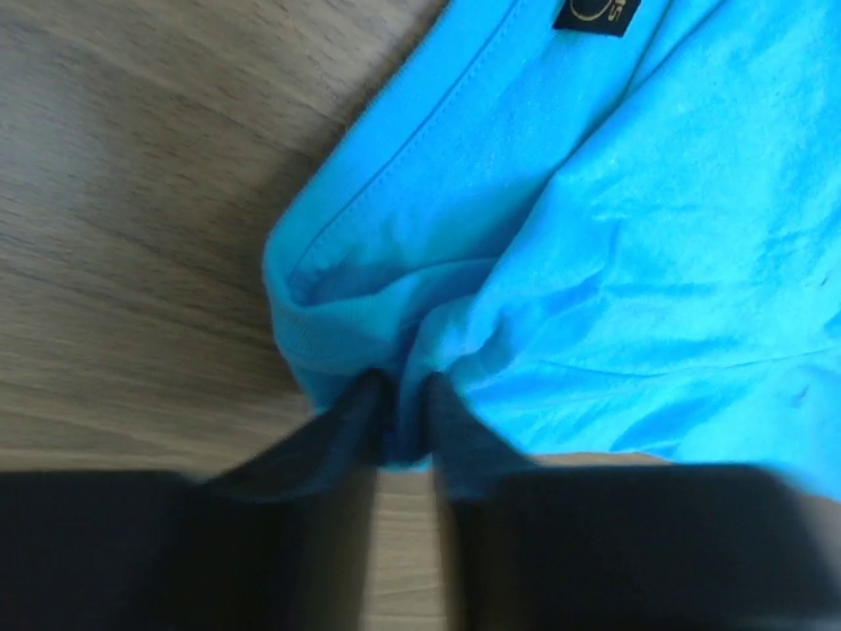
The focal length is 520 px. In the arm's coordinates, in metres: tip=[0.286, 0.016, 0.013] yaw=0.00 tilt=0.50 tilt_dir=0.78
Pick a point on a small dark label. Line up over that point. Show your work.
Small dark label: at (585, 20)
Where the gripper would land: (404, 378)
Offset right in the picture ≈ 0.041 m
Offset up in the picture ≈ 0.090 m
Picture right, in the arm's axes = (cos(yaw), sin(yaw)) = (cos(0.00), sin(0.00)) = (1.000, 0.000)
Picture up, in the arm's axes = (-sin(yaw), cos(yaw)) = (0.000, 1.000)
Move = offset right × picture right + offset up × picture up = 0.041 × (1.000, 0.000) + 0.090 × (0.000, 1.000) = (0.041, 0.090) m
Target = tip + move = (0.286, 0.016) + (0.041, 0.090) = (0.327, 0.106) m
Distance to move = √(0.041² + 0.090²) = 0.099 m
Lined up already (within 0.02 m)? 0.099 ≥ 0.02, so no
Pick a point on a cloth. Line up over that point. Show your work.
Cloth: at (582, 224)
Where the gripper would land: (404, 378)
Offset right in the picture ≈ 0.049 m
Offset up in the picture ≈ 0.043 m
Picture right, in the arm's axes = (cos(yaw), sin(yaw)) = (cos(0.00), sin(0.00)) = (1.000, 0.000)
Picture up, in the arm's axes = (-sin(yaw), cos(yaw)) = (0.000, 1.000)
Move = offset right × picture right + offset up × picture up = 0.049 × (1.000, 0.000) + 0.043 × (0.000, 1.000) = (0.049, 0.043) m
Target = tip + move = (0.286, 0.016) + (0.049, 0.043) = (0.335, 0.059) m
Distance to move = √(0.049² + 0.043²) = 0.065 m
Lined up already (within 0.02 m)? 0.065 ≥ 0.02, so no
